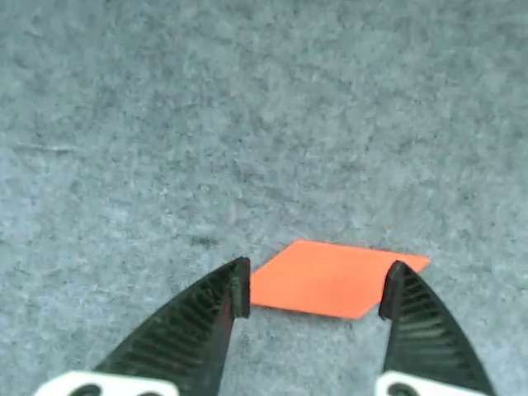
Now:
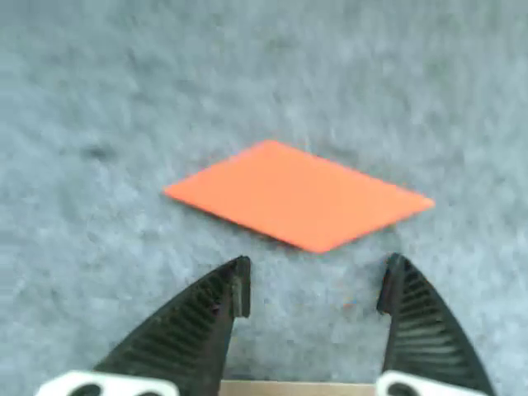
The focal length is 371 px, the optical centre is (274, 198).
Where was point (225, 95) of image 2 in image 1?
[307, 203]
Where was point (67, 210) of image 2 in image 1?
[171, 284]
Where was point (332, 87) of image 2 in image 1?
[391, 204]
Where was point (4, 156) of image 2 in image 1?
[127, 236]
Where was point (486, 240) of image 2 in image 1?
[514, 337]
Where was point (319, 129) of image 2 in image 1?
[379, 235]
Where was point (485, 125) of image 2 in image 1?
[511, 243]
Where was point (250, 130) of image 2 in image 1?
[324, 232]
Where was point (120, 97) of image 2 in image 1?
[226, 199]
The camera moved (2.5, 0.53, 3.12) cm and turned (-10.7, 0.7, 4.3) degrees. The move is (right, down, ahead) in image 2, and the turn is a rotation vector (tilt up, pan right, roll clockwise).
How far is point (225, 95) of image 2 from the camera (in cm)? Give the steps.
In image 1: (307, 203)
Lens distortion: small
Corrected for the turn = (307, 203) rotated by (10.7, -0.7, -4.3) degrees = (301, 131)
Shift in x = 301 - 225 = 76 px
Pixels from centre = 301 - 274 = 27 px
Depth = (focal length · move right - pixels from centre · move ahead) / shift = (371 · 2.5 - 27 · 3.12) / 76 = (927.5 - 84.24) / 76 = 843.26 / 76 = 11.1 cm
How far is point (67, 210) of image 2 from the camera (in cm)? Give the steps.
In image 1: (171, 284)
Lens distortion: small
Corrected for the turn = (171, 284) rotated by (10.7, -0.7, -4.3) degrees = (173, 221)
Shift in x = 173 - 67 = 106 px
Pixels from centre = 173 - 274 = -101 px
Depth = (focal length · move right - pixels from centre · move ahead) / shift = (371 · 2.5 - (-101) · 3.12) / 106 = (927.5 - (-315.12)) / 106 = 1242.62 / 106 = 11.7 cm
